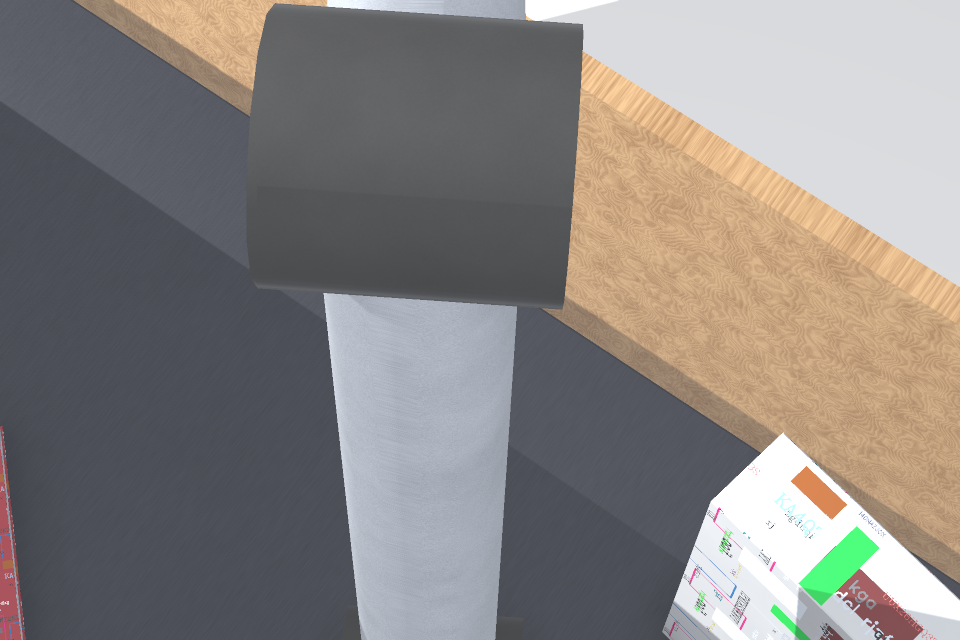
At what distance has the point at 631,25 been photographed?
2.31 meters

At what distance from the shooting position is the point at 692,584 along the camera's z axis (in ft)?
4.17

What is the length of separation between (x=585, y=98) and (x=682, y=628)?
0.34m

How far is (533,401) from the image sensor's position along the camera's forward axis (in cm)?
146.3

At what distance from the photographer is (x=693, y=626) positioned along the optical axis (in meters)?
1.33

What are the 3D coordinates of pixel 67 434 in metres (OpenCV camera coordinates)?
(-0.274, 0.076, 1.452)

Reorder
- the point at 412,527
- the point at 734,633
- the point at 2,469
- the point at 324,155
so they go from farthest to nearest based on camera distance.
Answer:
the point at 2,469 → the point at 734,633 → the point at 412,527 → the point at 324,155

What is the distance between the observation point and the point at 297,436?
1453 millimetres

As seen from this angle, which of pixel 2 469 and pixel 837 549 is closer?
pixel 837 549

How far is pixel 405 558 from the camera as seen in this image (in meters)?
0.99

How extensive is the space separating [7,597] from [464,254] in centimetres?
77.7

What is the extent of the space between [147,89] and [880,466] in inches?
22.57

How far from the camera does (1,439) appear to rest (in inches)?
57.05

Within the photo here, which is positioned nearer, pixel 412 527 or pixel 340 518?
pixel 412 527

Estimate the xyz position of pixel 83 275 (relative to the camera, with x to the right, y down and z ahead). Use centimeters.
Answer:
(-27.1, -3.0, 149.4)

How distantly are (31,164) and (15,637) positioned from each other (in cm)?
34.0

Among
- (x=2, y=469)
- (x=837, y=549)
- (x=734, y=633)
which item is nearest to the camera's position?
(x=837, y=549)

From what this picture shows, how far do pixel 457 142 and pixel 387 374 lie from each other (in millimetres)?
147

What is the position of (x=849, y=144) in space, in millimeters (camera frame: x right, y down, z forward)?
(382, -182, 2258)

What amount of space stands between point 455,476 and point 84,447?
1.975ft

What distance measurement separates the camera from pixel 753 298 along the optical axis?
53.49 inches

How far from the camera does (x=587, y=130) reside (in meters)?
1.31
